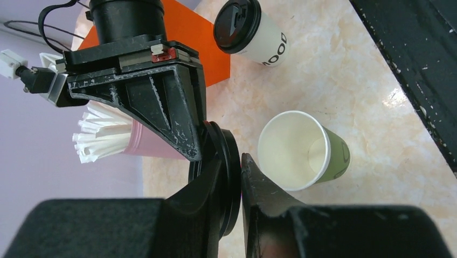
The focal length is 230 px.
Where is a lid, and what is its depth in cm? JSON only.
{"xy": [237, 22], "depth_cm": 34.1}
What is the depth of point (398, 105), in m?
0.283
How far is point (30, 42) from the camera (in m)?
0.716
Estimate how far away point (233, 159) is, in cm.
14.2
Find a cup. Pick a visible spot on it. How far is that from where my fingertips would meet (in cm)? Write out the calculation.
Where the fingertips would meet: pixel (232, 159), depth ≈ 14.9 cm
Cup: pixel (249, 37), depth ≈ 33.7 cm
Ahead = object depth - fingertip depth = 33.7 - 14.9 = 18.8 cm
Right of the fingertips ≈ 2.5 cm
Down from the fingertips ≈ -15.2 cm
Straight-line distance = √(ahead² + right² + down²) = √(18.8² + 2.5² + (-15.2)²) = 24.3 cm
